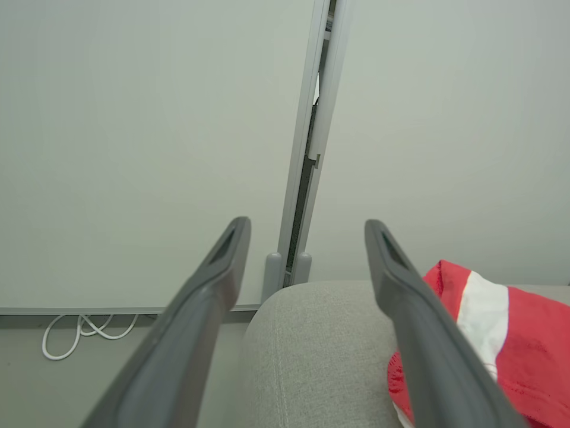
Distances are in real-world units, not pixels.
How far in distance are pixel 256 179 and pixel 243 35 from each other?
281 millimetres

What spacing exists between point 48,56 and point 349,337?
0.664 m

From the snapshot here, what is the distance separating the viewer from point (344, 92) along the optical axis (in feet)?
2.000

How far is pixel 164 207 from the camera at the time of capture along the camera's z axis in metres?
0.649

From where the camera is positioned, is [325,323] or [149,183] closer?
[325,323]

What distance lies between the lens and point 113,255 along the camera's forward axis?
2.208 ft

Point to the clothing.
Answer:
(554, 345)

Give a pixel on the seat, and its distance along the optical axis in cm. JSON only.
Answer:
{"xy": [312, 356], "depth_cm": 32.0}

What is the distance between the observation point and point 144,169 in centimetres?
61.1

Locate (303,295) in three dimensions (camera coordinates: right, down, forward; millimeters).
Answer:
(28, 121, 432)

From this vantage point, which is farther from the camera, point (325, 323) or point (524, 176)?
point (524, 176)

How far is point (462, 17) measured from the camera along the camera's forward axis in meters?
0.570

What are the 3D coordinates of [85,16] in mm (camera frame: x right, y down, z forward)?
(-340, -335, 497)

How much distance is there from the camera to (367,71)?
597mm

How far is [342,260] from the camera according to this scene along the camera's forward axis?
0.787 metres

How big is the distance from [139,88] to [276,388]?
55.2cm

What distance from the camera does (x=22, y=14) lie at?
0.481 metres

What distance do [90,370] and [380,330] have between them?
0.650 meters
